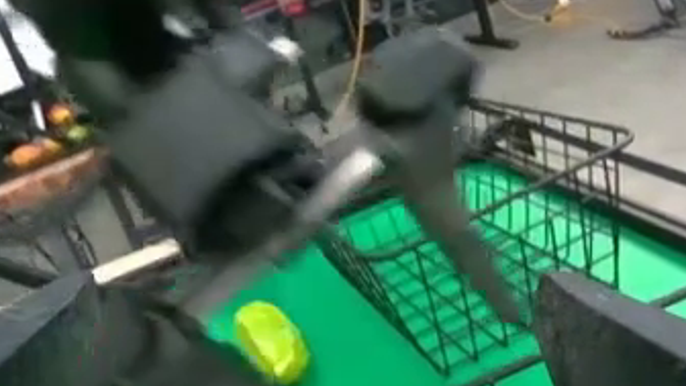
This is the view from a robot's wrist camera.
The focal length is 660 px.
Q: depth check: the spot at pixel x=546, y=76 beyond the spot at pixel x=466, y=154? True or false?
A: True
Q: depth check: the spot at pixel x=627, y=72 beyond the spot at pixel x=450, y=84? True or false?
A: True
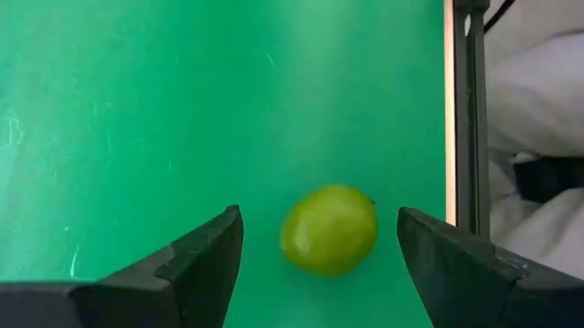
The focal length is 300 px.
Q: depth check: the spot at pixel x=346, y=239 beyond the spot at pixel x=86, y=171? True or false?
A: False
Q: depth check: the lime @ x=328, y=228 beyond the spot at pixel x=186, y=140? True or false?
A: False
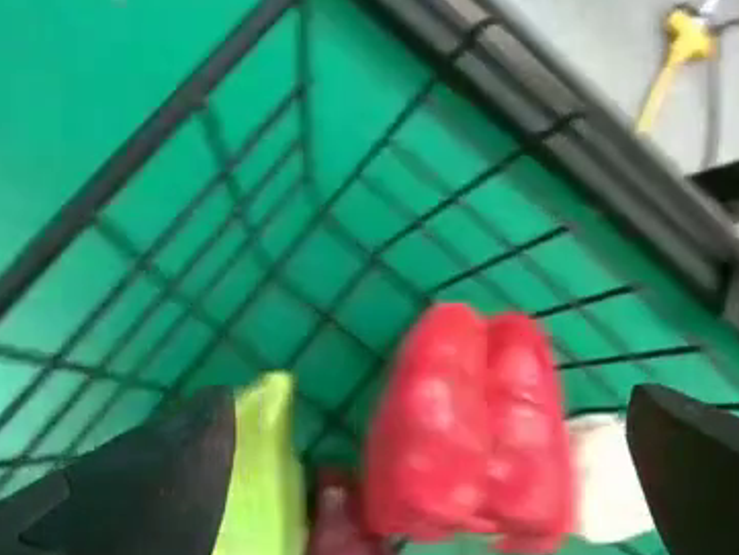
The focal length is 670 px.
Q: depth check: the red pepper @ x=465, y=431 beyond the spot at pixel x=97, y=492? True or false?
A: True
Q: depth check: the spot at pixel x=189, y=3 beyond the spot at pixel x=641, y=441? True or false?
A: True
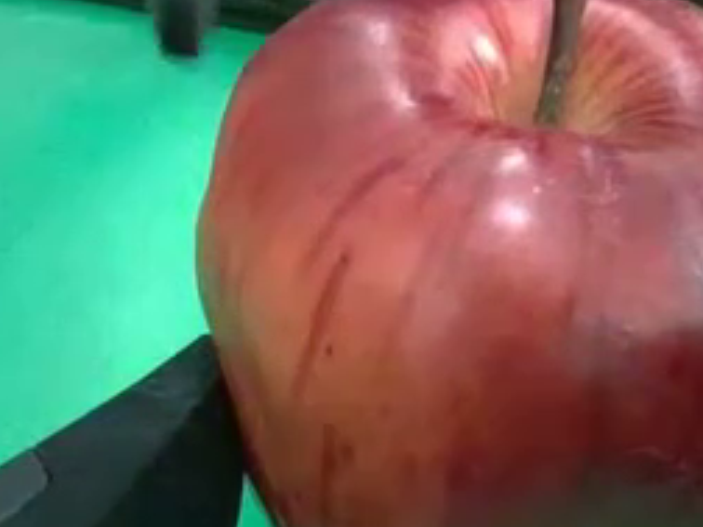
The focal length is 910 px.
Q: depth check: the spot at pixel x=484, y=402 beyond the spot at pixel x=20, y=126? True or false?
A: False
